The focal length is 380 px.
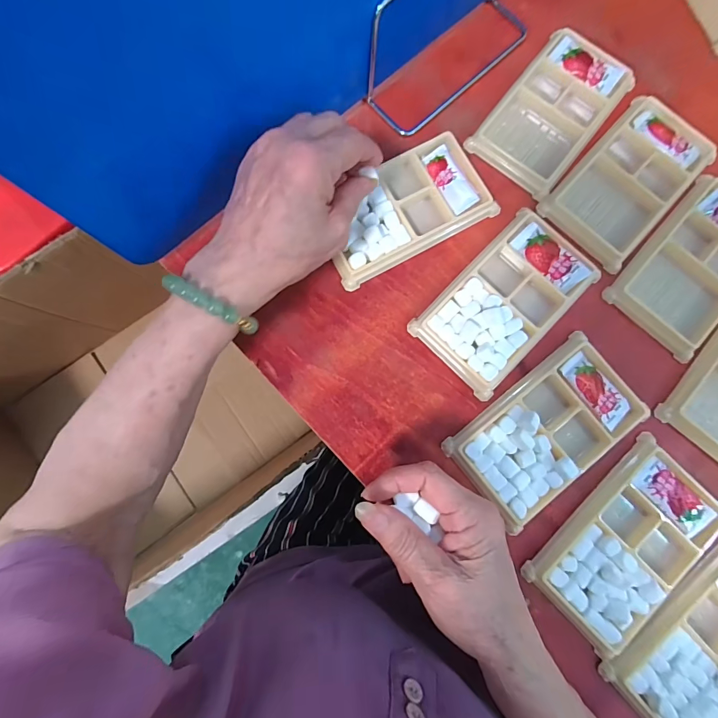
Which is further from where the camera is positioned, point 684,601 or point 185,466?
point 185,466

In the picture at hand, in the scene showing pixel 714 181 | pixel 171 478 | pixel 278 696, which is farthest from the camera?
pixel 171 478

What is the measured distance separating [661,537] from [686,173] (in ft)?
0.91

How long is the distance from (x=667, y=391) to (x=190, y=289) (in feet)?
1.12

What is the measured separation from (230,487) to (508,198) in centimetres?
58.1

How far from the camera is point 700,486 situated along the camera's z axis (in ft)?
0.90

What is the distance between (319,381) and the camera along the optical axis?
0.28 metres

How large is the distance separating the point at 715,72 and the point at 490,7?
0.657ft

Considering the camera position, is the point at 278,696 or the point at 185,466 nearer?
the point at 278,696

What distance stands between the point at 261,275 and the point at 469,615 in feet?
0.70

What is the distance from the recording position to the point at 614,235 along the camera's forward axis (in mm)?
308

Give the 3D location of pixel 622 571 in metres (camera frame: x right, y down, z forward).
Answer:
(0.180, 0.145, 0.259)

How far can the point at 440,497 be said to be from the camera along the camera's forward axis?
0.713 feet

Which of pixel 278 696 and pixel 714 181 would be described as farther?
pixel 714 181

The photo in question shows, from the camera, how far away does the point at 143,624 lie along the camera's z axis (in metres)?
0.85

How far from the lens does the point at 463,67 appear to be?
324 millimetres

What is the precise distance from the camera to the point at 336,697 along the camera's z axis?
0.717 ft

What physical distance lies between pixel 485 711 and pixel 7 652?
25.8 cm

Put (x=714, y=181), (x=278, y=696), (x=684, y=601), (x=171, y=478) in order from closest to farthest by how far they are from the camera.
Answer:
(x=278, y=696) → (x=684, y=601) → (x=714, y=181) → (x=171, y=478)

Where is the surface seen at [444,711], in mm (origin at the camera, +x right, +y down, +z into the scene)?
(52, 216, 232)

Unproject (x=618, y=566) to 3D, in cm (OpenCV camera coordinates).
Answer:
(17.7, 14.2, 26.0)

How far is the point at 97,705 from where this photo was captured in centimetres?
16.2

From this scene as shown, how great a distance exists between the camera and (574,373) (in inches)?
10.91
